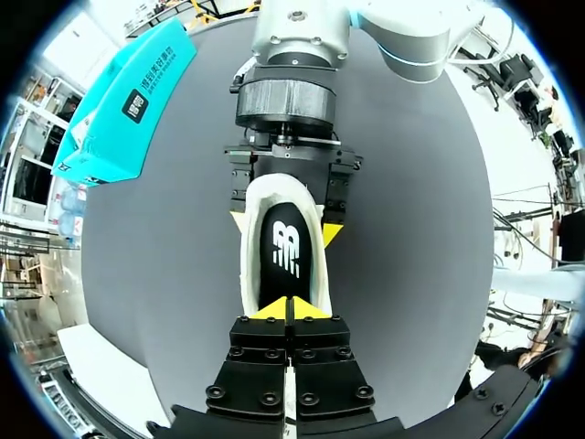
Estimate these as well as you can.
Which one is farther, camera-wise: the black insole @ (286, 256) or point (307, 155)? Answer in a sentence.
It would be the black insole @ (286, 256).

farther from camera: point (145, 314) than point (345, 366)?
Yes.

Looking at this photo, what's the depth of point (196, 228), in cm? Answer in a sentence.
That's 25.9 cm.

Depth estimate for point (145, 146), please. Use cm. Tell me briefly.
Around 28.2 cm.

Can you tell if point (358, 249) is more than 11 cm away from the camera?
Yes.

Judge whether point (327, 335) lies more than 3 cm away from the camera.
Yes.

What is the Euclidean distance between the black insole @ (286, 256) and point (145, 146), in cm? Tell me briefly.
35.1 cm or so.

